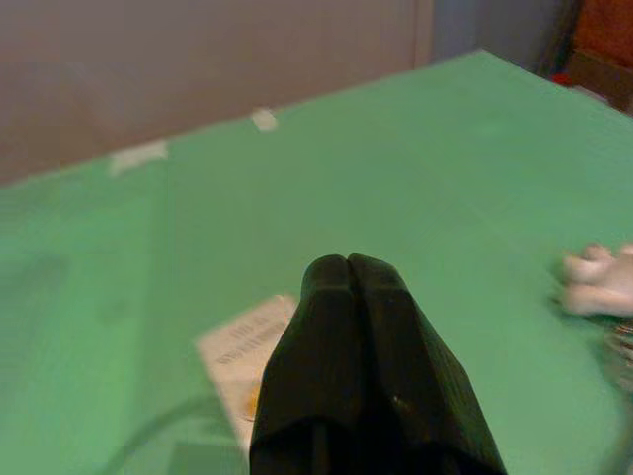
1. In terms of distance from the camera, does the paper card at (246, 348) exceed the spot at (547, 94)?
No.
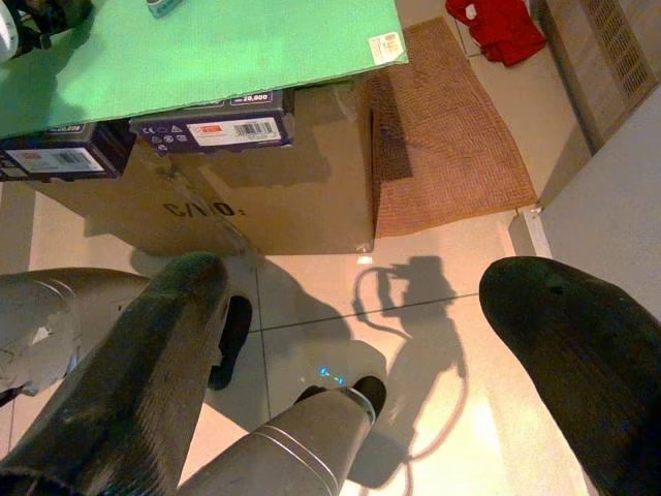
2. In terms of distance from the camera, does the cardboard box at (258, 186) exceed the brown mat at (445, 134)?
No.
